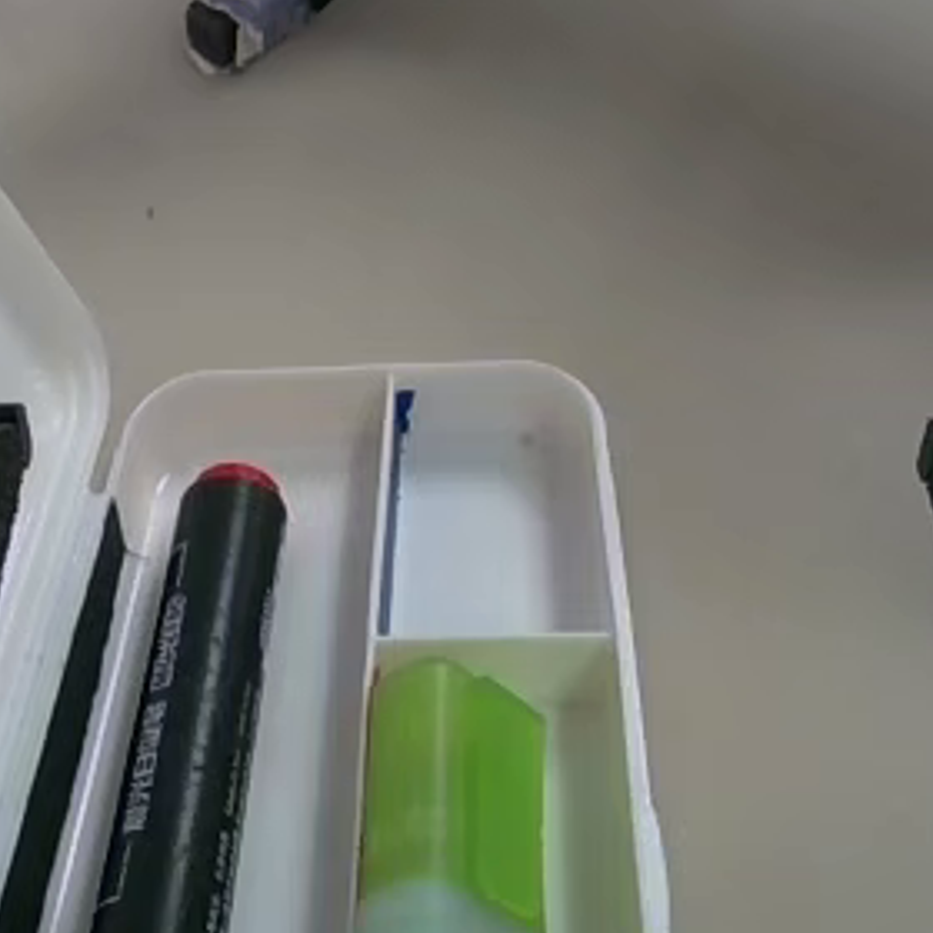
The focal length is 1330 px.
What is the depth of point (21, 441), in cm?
10.6
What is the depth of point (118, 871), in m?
0.183
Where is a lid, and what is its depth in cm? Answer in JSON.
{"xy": [454, 768], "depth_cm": 18.2}
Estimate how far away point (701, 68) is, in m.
0.342
